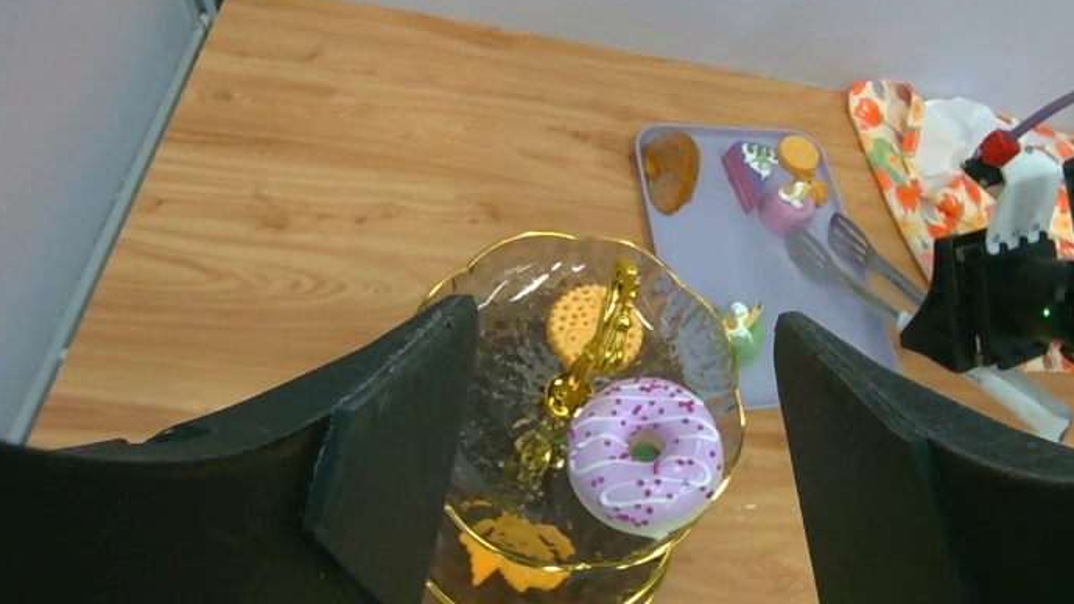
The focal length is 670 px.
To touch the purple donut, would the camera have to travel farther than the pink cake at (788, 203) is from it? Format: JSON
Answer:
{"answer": "no"}
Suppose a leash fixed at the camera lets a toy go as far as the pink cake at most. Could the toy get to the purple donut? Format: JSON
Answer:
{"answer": "yes"}
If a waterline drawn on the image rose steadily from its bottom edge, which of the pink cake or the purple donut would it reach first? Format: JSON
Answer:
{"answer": "the purple donut"}
